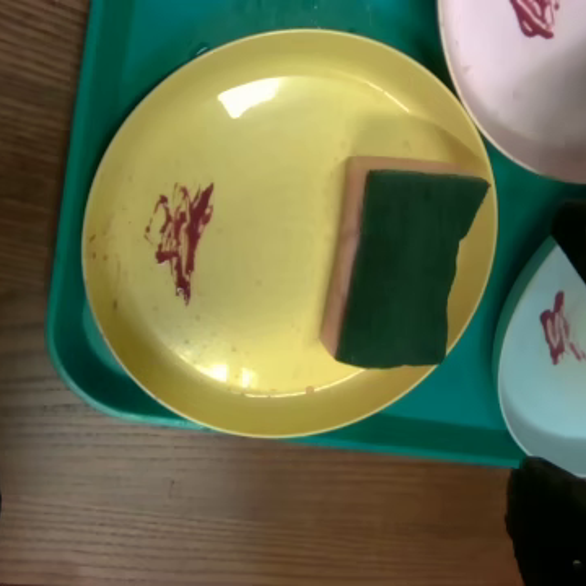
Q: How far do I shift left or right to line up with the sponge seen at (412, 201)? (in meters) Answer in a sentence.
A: Taken left-right from the claw, the sponge seen at (412, 201) is located 0.066 meters right.
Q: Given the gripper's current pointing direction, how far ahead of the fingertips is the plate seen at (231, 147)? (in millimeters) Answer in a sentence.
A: The axial distance from the jaws to the plate seen at (231, 147) is 164 millimeters.
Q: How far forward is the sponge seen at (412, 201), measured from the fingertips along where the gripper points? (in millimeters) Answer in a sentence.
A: Depth-wise, along the approach, the sponge seen at (412, 201) lies in front of the fingers by 143 millimeters.
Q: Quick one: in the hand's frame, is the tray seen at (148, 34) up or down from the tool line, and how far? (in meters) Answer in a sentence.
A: In the gripper's frame, the vertical correction needed to align with the tray seen at (148, 34) is 0.073 meters up.
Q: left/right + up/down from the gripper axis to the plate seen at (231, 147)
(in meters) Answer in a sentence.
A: The in-plane displacement from the gripper axis to the plate seen at (231, 147) amounts to 0.009 meters left and 0.028 meters up.
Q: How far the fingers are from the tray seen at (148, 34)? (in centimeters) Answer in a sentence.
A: The distance separating the tray seen at (148, 34) from the fingertips is 18.5 centimeters.
